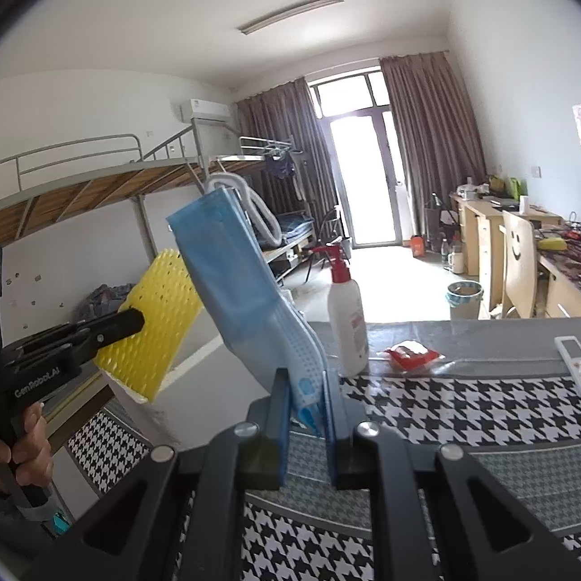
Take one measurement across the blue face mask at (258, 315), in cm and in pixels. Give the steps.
Physical span ≈ 3.4 cm
Opposite edges: (222, 337), (285, 300)
Apparent span = √((285 − 222)² + (337 − 300)²) = 73 px
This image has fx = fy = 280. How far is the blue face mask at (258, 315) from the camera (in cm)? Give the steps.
Depth = focal length × physical span ÷ apparent span = 280 × 3.4 ÷ 73 = 13.0 cm
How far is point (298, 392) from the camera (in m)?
0.11
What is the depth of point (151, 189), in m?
2.24
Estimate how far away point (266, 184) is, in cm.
390.5
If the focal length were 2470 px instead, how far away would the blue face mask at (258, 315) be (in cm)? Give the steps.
Depth = focal length × physical span ÷ apparent span = 2470 × 3.4 ÷ 73 = 115.0 cm
